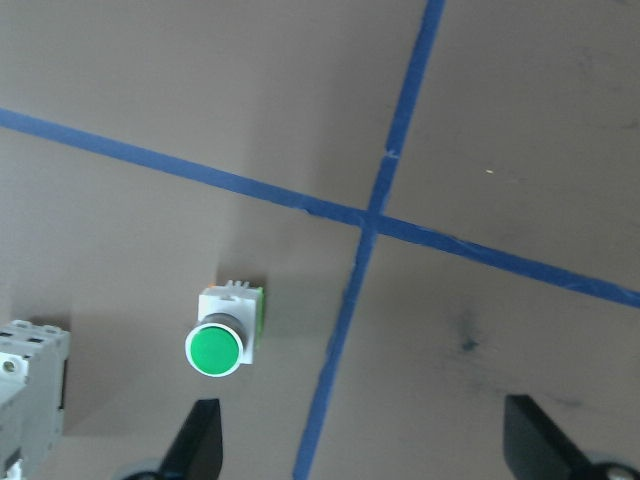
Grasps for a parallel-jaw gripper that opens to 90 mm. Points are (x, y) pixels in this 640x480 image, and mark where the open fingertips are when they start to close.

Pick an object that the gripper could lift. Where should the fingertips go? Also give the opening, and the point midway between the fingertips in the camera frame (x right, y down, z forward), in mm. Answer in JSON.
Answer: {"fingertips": [[179, 320], [277, 323]], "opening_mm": 52, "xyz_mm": [-52, 46, 248]}

